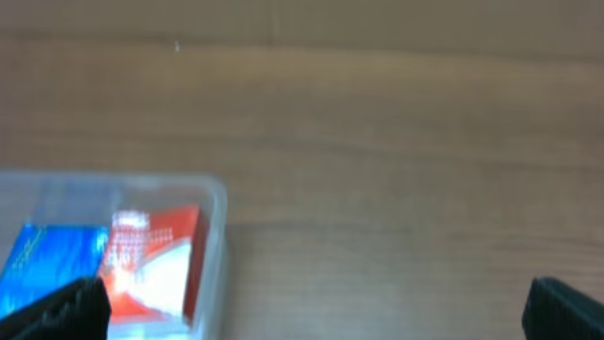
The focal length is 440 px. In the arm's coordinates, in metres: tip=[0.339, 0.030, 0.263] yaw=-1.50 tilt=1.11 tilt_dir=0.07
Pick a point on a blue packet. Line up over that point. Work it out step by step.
Blue packet: at (58, 251)
Going straight down, the gripper lands: below the image
Offset right in the image ≈ -0.213 m
Offset up in the image ≈ 0.123 m
Image right, in the arm's axes = (cos(yaw), sin(yaw)) = (cos(-1.50), sin(-1.50)) = (0.071, -0.997)
Image up, in the arm's axes = (-sin(yaw), cos(yaw)) = (0.997, 0.071)
Move = offset right * image right + offset up * image up = -0.213 * (0.071, -0.997) + 0.123 * (0.997, 0.071) = (0.108, 0.221) m
New position = tip + move = (0.339, 0.030) + (0.108, 0.221) = (0.447, 0.251) m
Length of the move = sqrt(0.108^2 + 0.221^2) = 0.246 m
Lined up before the move (within 0.02 m)? 0.246 >= 0.02, so no
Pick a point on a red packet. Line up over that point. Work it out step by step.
Red packet: at (154, 255)
Going straight down, the gripper lands: below the image
Offset right in the image ≈ -0.115 m
Offset up in the image ≈ 0.101 m
Image right, in the arm's axes = (cos(yaw), sin(yaw)) = (cos(-1.50), sin(-1.50)) = (0.071, -0.997)
Image up, in the arm's axes = (-sin(yaw), cos(yaw)) = (0.997, 0.071)
Move = offset right * image right + offset up * image up = -0.115 * (0.071, -0.997) + 0.101 * (0.997, 0.071) = (0.093, 0.122) m
New position = tip + move = (0.339, 0.030) + (0.093, 0.122) = (0.432, 0.152) m
Length of the move = sqrt(0.093^2 + 0.122^2) = 0.153 m
Lined up before the move (within 0.02 m)? 0.153 >= 0.02, so no
